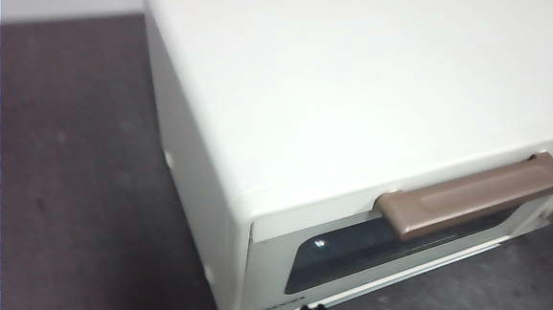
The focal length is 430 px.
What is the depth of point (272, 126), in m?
0.231
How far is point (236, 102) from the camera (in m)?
0.236
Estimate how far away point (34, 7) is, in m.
0.535
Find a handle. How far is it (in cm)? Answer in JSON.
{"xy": [431, 209], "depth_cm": 24.0}
